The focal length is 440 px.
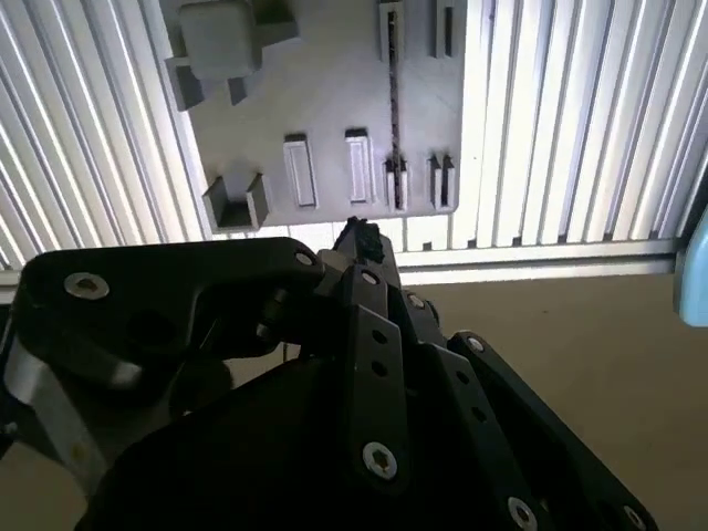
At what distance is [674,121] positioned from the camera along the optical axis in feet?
1.084

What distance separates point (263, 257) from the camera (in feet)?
0.335

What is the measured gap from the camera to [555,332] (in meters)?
1.388

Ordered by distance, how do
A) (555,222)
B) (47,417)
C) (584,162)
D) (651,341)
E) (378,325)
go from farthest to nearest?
(651,341) > (555,222) > (584,162) > (378,325) > (47,417)

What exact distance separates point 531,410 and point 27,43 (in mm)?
399

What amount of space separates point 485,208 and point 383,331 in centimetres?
30.3

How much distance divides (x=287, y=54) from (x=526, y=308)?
122.7 centimetres

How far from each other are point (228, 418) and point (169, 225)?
358 millimetres

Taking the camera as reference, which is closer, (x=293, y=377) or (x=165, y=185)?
(x=293, y=377)

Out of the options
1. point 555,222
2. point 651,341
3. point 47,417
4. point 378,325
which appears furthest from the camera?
point 651,341

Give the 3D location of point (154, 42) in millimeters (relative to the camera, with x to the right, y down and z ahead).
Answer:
(-143, -160, 313)

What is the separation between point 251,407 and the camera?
7.0 cm

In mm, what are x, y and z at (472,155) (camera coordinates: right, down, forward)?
(96, -88, 350)

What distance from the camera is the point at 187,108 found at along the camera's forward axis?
11.71 inches

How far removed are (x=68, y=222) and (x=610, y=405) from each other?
158.5 centimetres

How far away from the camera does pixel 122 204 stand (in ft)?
1.242

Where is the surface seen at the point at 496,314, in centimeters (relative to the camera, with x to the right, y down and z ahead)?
(44.9, 15.7, 136.9)

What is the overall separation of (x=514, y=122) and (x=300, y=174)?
6.73 inches

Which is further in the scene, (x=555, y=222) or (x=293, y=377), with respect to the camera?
(x=555, y=222)

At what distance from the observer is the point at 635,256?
0.397m

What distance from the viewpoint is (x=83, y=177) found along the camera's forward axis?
36.6 cm

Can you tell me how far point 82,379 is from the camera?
65 mm
